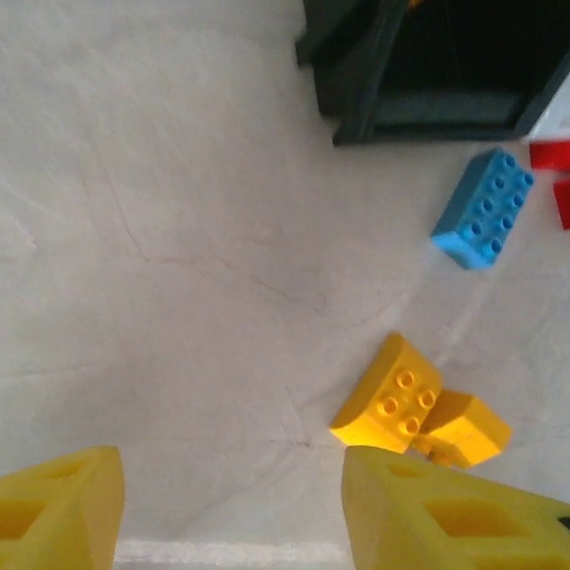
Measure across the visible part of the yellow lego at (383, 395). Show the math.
Physical size ~ 3.5 cm
Endpoints: (360, 380), (423, 421)
Apparent size = sqrt((423 - 360)**2 + (421 - 380)**2) = 75 px
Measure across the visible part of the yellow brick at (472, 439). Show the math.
Physical size ~ 3.7 cm
Endpoints: (429, 415), (497, 454)
Apparent size = sqrt((497 - 429)**2 + (454 - 415)**2) = 78 px
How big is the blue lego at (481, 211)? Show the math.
Physical size ~ 6.7 cm
Endpoints: (456, 261), (511, 155)
Apparent size = sqrt((511 - 456)**2 + (261 - 155)**2) = 119 px
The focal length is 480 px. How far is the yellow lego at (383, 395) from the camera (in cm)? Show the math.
Distance from the camera = focal length * physical size / apparent size = 480 * 3.5 / 75 = 22.4 cm
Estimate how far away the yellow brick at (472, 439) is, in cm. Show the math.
Distance from the camera = focal length * physical size / apparent size = 480 * 3.7 / 78 = 22.8 cm
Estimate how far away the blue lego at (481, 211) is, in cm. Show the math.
Distance from the camera = focal length * physical size / apparent size = 480 * 6.7 / 119 = 27.0 cm
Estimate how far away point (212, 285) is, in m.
0.23
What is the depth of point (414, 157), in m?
0.27
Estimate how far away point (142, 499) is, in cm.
21.1
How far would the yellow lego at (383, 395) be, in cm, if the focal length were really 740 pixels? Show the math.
Distance from the camera = focal length * physical size / apparent size = 740 * 3.5 / 75 = 34.5 cm
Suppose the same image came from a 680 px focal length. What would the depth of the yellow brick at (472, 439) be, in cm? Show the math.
Distance from the camera = focal length * physical size / apparent size = 680 * 3.7 / 78 = 32.3 cm
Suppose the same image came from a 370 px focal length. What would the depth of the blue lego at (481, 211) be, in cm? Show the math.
Distance from the camera = focal length * physical size / apparent size = 370 * 6.7 / 119 = 20.8 cm
